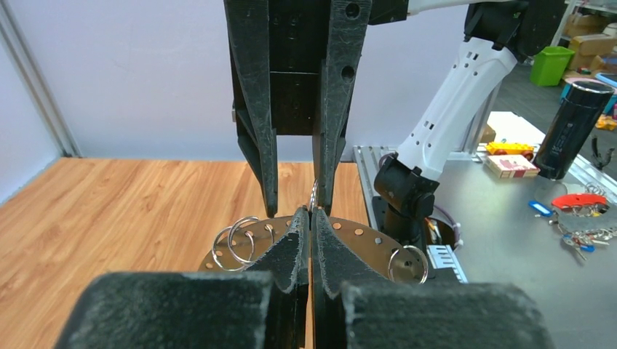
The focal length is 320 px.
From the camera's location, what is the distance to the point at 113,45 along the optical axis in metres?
0.665

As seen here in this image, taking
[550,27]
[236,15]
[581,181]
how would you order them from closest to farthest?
1. [236,15]
2. [550,27]
3. [581,181]

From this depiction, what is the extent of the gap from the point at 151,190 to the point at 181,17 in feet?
1.181

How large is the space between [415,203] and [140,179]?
0.572 meters

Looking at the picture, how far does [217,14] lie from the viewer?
63.8 centimetres

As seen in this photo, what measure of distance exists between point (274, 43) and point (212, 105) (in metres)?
0.615

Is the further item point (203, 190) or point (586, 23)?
point (586, 23)

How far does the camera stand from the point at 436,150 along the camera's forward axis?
1.465 feet

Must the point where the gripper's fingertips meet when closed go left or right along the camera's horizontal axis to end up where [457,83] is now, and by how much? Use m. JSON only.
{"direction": "right", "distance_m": 0.196}

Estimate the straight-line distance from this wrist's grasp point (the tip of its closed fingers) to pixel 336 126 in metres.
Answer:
0.054

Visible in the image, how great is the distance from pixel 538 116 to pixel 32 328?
3452 mm

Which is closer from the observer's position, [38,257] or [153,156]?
[38,257]

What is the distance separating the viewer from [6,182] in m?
0.639

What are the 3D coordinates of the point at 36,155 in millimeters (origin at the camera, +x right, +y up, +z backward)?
(-635, 49, -711)

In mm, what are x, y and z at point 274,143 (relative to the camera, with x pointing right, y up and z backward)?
(-22, 19, -174)

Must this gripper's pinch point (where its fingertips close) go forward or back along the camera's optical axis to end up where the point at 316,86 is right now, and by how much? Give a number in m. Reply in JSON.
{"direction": "forward", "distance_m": 0.051}

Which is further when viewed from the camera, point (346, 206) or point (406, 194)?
point (346, 206)

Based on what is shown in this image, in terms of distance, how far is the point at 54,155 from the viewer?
76.1 centimetres

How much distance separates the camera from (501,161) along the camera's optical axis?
73.7 cm

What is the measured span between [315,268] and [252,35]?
0.428 feet

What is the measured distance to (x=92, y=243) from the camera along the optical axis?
52.8 cm

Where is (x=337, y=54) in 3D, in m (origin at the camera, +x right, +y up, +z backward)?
(0.013, 0.067, -0.172)

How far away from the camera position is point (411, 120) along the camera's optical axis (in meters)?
0.778

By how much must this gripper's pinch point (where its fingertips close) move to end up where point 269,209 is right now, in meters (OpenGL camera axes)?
(-0.023, 0.000, -0.021)

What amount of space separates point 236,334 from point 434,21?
0.751 m

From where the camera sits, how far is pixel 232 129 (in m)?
0.784

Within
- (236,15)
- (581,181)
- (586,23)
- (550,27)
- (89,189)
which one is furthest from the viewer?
(586,23)
